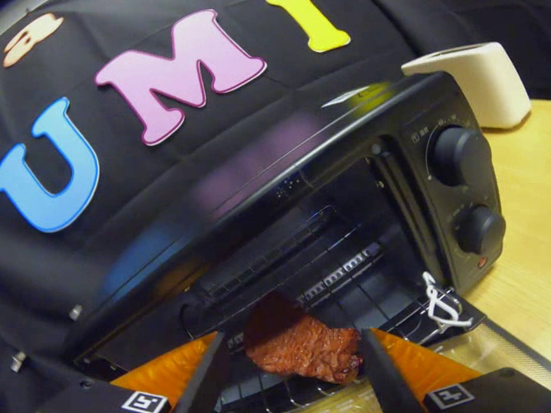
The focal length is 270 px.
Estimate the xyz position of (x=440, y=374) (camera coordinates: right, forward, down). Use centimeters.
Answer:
(6.6, 7.3, 7.7)

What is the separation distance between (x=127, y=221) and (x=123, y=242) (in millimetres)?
63

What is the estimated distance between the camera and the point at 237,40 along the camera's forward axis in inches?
22.47

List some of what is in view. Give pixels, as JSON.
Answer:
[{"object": "black toaster oven", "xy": [331, 191]}]

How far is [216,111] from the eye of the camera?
601 mm

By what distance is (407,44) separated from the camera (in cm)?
70.4

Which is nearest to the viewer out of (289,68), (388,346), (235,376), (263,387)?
(388,346)

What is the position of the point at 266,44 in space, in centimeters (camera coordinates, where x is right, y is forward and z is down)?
(-3.0, 59.2, -49.3)

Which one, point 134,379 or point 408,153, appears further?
point 408,153

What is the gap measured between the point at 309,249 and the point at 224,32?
2.174 feet

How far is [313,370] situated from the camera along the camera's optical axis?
0.407ft

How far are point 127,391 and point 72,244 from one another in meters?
0.66

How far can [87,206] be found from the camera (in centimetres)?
54.7

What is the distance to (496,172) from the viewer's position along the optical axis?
277 mm

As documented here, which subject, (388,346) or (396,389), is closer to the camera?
(396,389)

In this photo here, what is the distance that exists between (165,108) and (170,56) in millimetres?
166

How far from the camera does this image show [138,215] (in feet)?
1.94

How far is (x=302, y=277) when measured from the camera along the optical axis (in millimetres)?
264
